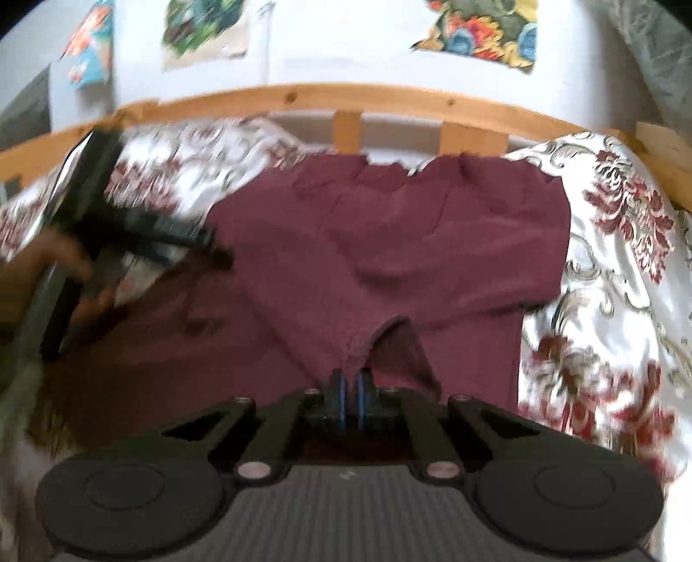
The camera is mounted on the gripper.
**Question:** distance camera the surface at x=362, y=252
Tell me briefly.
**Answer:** Estimated at 30.5 centimeters.

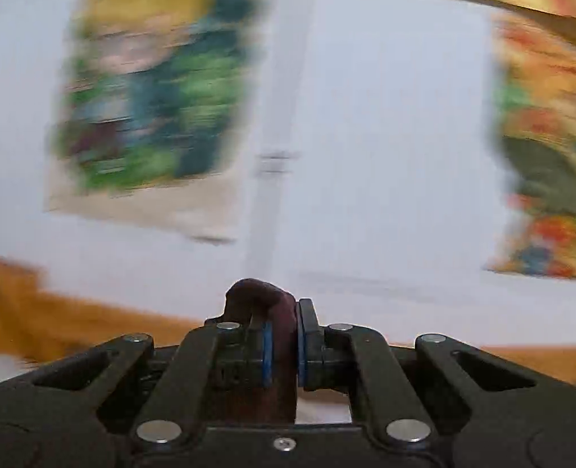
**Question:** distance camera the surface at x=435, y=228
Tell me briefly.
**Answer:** Estimated at 52.4 centimeters.

